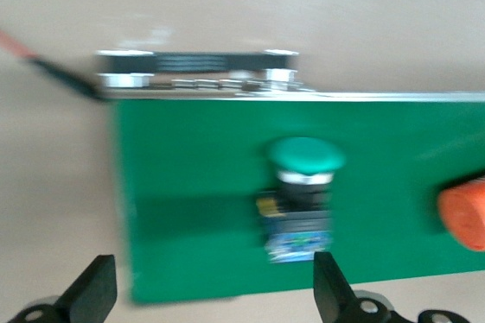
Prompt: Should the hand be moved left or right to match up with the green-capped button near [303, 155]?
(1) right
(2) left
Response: 1

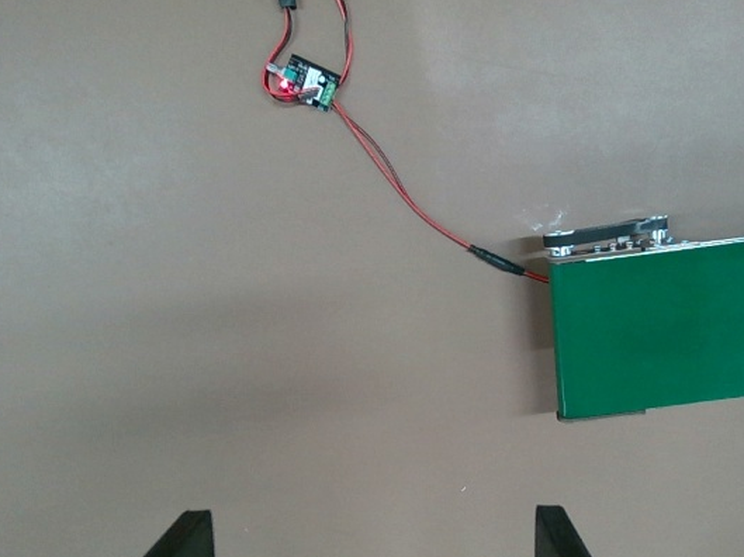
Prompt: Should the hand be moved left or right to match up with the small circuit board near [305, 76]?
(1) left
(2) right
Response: 1

